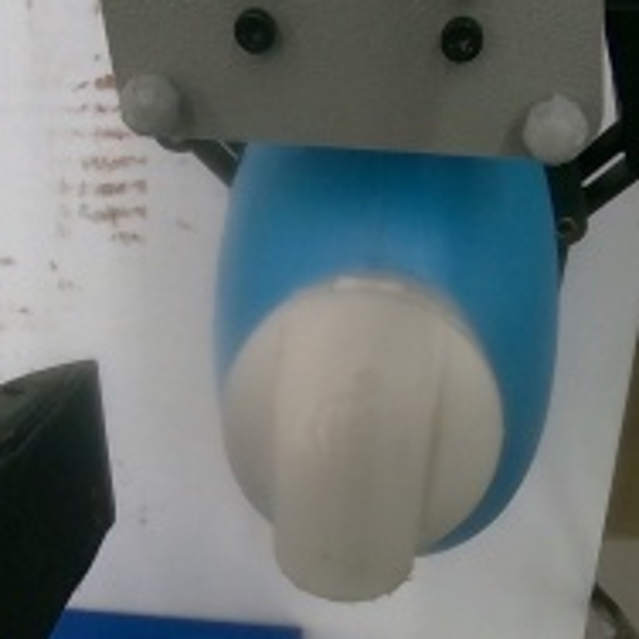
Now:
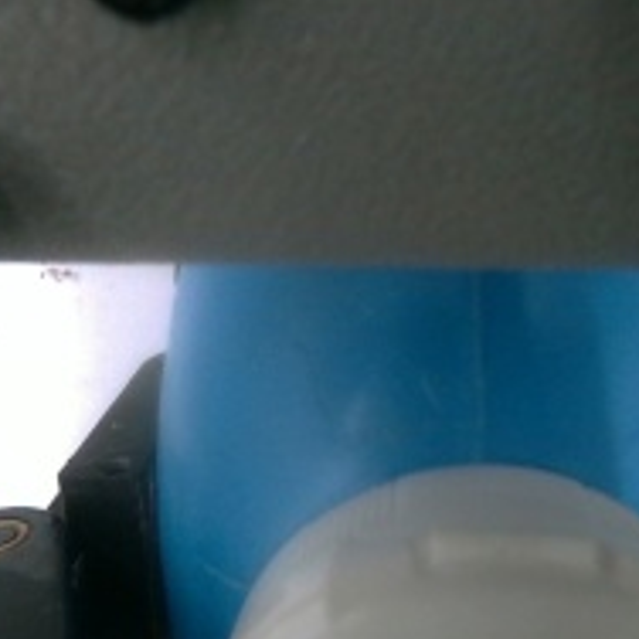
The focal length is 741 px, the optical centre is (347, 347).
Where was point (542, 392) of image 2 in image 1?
[506, 303]
